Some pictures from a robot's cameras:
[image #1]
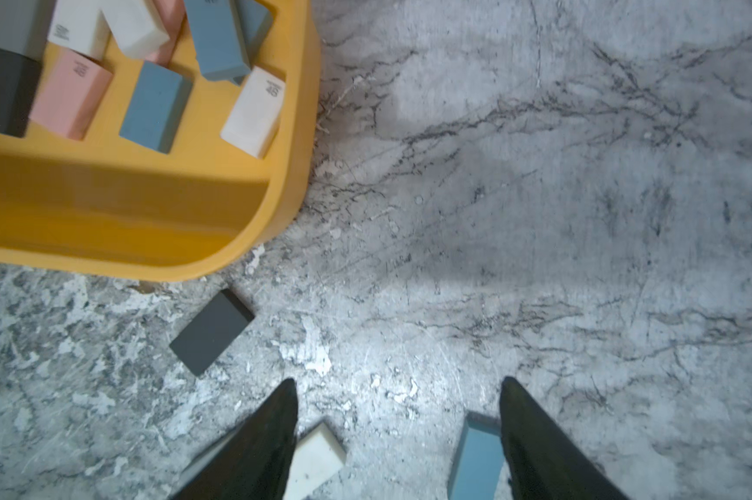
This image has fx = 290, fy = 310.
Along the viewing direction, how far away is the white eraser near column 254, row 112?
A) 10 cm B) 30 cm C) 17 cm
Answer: C
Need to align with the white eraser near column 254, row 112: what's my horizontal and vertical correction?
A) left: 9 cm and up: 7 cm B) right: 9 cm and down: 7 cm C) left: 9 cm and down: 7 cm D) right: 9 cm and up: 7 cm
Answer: A
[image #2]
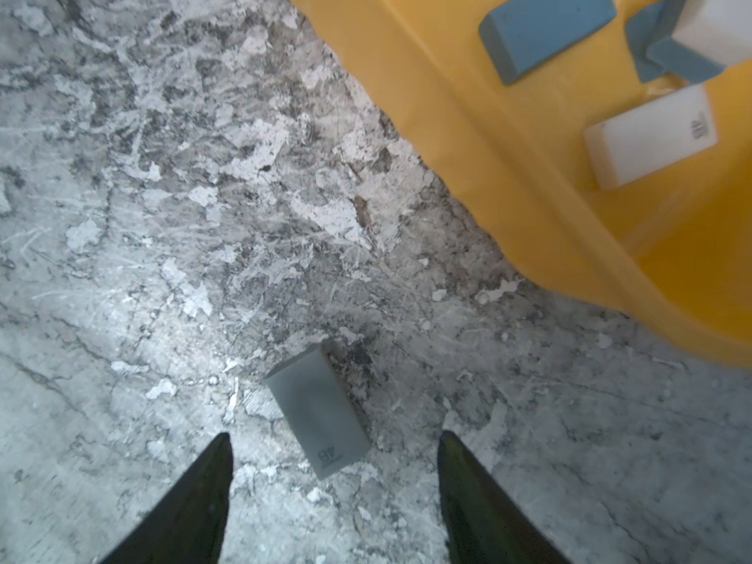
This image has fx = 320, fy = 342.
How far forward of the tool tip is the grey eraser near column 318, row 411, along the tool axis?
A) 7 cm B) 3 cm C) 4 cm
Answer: B
